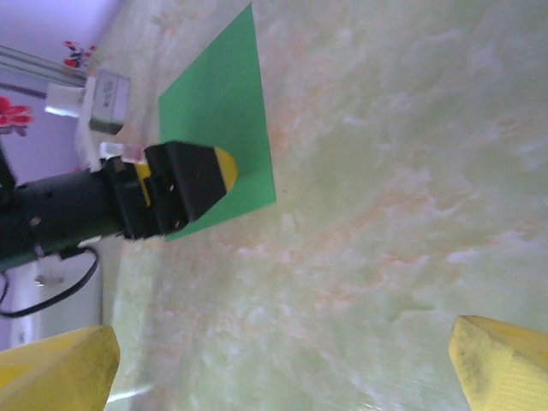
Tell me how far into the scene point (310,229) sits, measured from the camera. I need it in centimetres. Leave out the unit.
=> 24.3
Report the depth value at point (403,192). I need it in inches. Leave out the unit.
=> 7.6
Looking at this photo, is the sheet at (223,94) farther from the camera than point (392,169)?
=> Yes.
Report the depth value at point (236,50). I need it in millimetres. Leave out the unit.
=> 324
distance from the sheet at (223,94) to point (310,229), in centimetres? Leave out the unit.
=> 17.6
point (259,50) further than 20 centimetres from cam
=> Yes.
